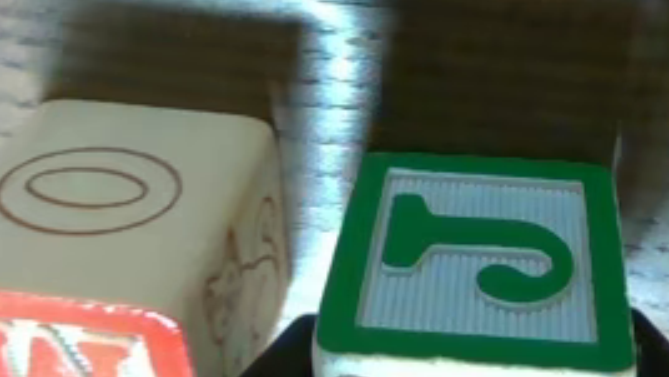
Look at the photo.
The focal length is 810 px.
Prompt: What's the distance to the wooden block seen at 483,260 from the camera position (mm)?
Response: I'd estimate 80 millimetres.

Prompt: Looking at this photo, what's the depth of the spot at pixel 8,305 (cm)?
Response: About 7.9 centimetres from the camera.

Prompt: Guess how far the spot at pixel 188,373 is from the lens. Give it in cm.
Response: It's about 8.0 centimetres away.

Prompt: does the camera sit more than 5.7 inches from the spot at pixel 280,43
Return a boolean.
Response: False

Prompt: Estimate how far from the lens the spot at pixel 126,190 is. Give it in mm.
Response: Roughly 88 millimetres.

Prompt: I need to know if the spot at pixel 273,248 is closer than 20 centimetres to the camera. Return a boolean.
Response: True

